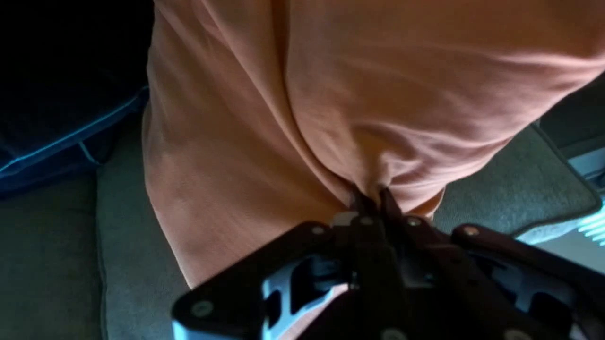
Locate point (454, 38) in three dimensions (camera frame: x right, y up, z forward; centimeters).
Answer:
(6.1, 5.4, 14.3)

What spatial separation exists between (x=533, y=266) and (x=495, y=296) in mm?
30

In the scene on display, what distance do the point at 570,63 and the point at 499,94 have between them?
0.090ft

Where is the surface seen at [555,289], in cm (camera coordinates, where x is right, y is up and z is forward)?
(7.0, -3.3, 9.7)

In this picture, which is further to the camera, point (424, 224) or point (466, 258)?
point (424, 224)

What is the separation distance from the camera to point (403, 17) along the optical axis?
0.144 metres

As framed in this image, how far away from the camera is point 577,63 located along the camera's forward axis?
0.139 meters

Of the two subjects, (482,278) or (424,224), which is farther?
(424,224)

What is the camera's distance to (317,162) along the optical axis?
0.581ft

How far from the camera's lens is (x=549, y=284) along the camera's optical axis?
3.85 inches

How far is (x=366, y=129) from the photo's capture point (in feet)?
0.512

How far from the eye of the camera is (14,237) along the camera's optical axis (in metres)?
0.521

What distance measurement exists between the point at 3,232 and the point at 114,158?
184 millimetres

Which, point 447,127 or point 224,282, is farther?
point 447,127

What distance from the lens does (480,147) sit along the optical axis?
163mm

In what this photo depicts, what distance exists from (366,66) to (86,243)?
21.91 inches

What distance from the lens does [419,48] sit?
14.7cm

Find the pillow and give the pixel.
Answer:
(246, 142)
